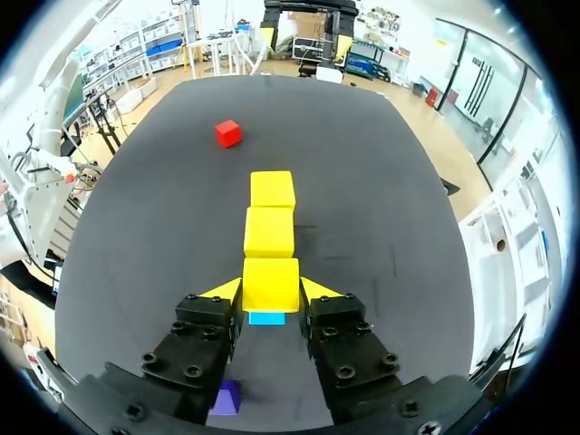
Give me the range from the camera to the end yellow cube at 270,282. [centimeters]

about 11.0 cm

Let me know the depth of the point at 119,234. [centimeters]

about 19.7 cm

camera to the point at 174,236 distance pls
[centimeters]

about 20.3 cm

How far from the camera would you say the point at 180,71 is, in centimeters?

about 266.0 cm

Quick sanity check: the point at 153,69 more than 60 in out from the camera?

yes

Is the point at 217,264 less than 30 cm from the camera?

yes

